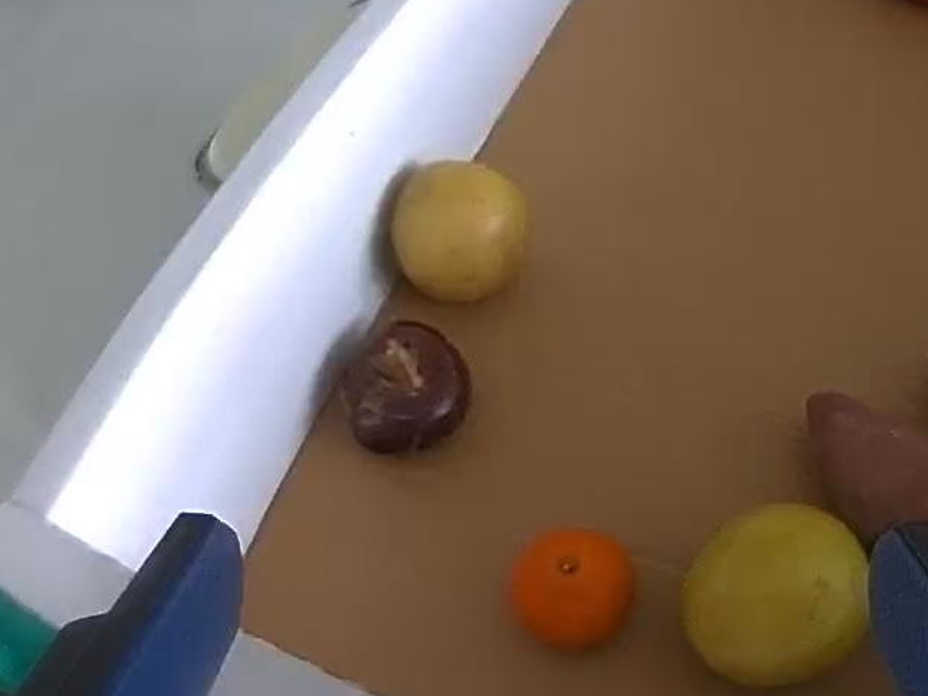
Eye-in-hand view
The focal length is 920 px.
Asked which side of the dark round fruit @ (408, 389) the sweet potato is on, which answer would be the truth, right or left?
Right.

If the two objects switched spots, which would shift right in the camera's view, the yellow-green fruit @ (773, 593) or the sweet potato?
The yellow-green fruit.

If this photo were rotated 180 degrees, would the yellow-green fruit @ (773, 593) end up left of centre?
Yes.

